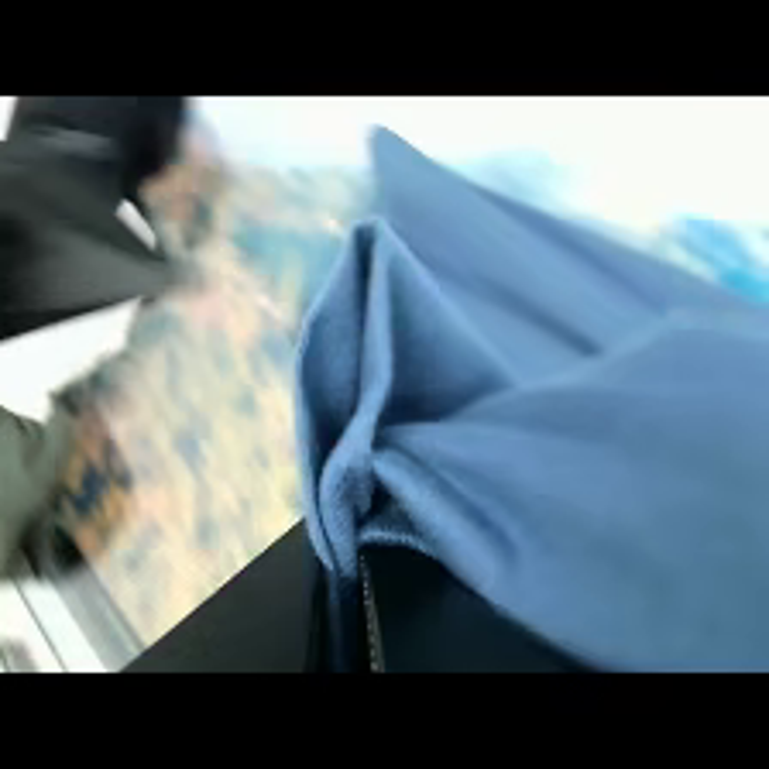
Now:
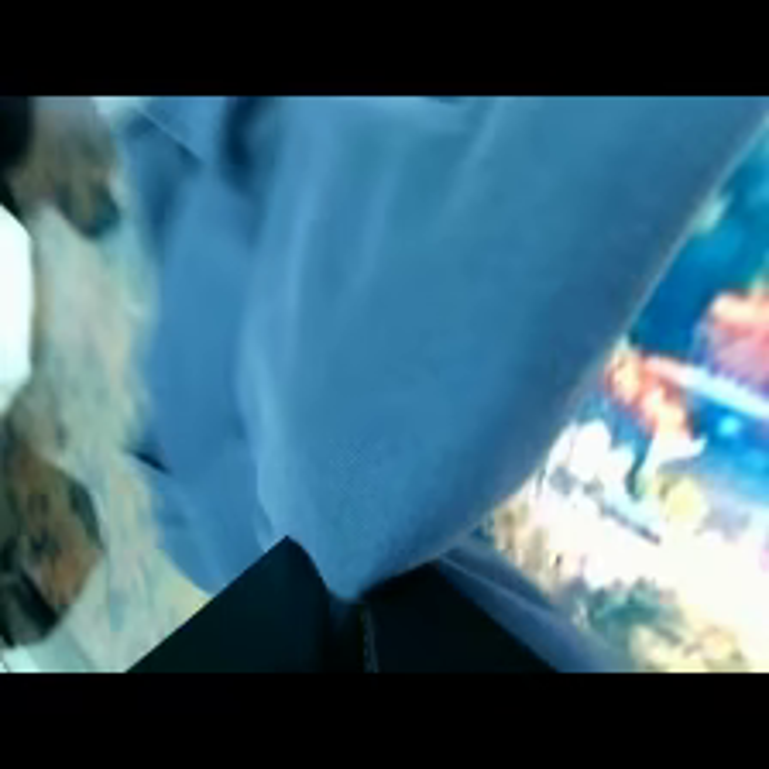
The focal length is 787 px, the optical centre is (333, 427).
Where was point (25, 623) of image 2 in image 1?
[65, 557]
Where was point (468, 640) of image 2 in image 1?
on the gripper
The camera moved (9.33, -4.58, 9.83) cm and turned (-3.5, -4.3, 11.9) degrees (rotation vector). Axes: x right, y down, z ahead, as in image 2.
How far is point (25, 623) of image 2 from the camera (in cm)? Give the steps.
In image 1: (65, 557)
Lens distortion: small
Corrected for the turn = (65, 557) rotated by (3.5, 4.3, -11.9) degrees = (158, 551)
Parallax in x = 158 − 25 = 133 px
Pixels from centre = 158 − 333 = -175 px
Depth = (focal length × move right − pixels from centre × move ahead) / parallax = (787 × 9.33 − (-175) × 9.83) / 133 = (7342.71 − (-1720.25)) / 133 = 9062.96 / 133 = 68.1 cm
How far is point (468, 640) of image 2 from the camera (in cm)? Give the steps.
In image 1: it moves with the camera, so can't triangulate
Depth by eye ≈ 13.0 cm
